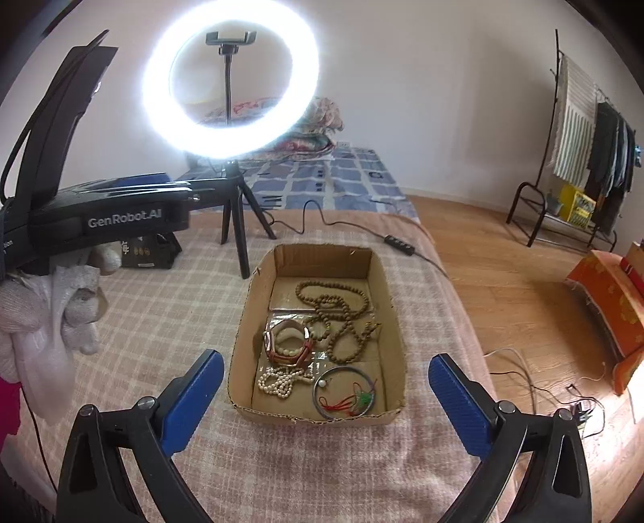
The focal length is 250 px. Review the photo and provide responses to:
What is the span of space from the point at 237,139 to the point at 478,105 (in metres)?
1.748

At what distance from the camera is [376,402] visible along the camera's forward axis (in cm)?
25.3

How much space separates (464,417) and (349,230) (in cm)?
50.9

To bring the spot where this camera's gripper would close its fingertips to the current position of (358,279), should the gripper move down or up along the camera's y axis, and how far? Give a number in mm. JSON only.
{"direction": "up", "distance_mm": 37}

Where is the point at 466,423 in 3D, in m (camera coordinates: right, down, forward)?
(0.051, 0.051, 0.067)

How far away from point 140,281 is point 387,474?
523 millimetres

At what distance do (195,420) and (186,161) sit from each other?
1351 mm

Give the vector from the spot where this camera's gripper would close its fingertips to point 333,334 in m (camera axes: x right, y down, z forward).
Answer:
(0.013, 0.038, 0.202)

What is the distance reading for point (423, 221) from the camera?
1.357 m

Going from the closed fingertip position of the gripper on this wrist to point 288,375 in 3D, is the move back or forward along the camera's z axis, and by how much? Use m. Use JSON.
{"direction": "forward", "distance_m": 0.141}

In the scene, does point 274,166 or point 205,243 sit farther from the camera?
point 274,166

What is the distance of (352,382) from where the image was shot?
27.3 centimetres

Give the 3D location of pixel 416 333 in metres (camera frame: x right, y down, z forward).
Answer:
(0.135, 0.079, 0.337)

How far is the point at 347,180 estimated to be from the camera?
0.896 m

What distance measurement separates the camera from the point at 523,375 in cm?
58.8

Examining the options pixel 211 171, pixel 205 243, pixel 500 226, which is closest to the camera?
pixel 205 243

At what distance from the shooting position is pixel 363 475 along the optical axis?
192 mm

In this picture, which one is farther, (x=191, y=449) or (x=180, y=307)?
(x=180, y=307)

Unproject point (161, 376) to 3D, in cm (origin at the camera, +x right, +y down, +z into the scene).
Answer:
(-21.9, 13.1, 26.2)

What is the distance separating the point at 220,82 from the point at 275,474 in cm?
186.6

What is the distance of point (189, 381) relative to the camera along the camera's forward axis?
0.258 ft

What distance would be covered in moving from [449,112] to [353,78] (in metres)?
0.670

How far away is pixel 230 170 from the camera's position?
366 mm

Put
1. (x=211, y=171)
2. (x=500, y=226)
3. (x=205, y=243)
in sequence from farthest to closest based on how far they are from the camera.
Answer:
(x=500, y=226)
(x=211, y=171)
(x=205, y=243)

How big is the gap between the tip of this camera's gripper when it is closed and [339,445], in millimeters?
168

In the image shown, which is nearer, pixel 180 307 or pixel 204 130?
pixel 204 130

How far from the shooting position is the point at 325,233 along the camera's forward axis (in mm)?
539
